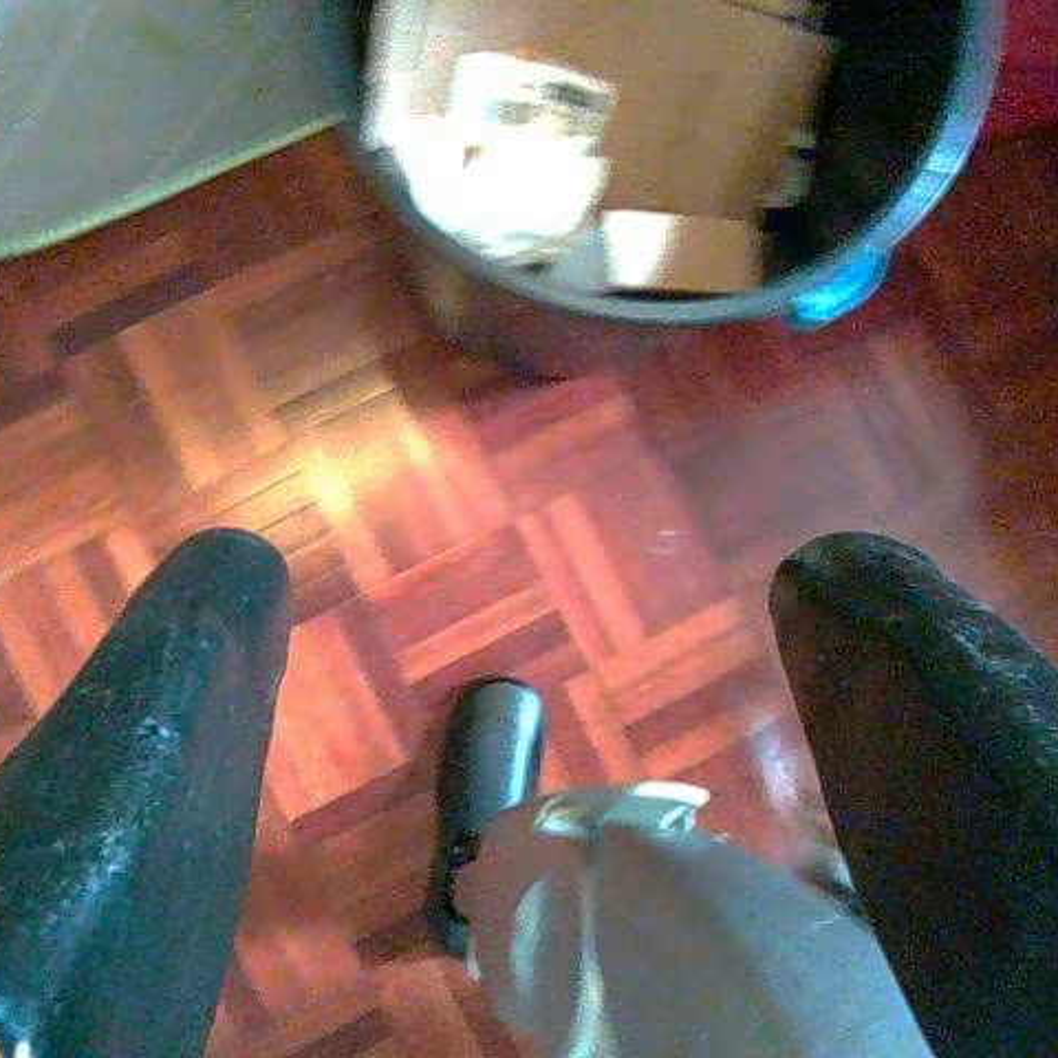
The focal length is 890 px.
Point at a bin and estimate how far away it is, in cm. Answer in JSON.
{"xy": [662, 135], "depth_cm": 50.6}
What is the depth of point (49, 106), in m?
0.513
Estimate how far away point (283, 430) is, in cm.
64.8
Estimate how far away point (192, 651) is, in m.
0.073
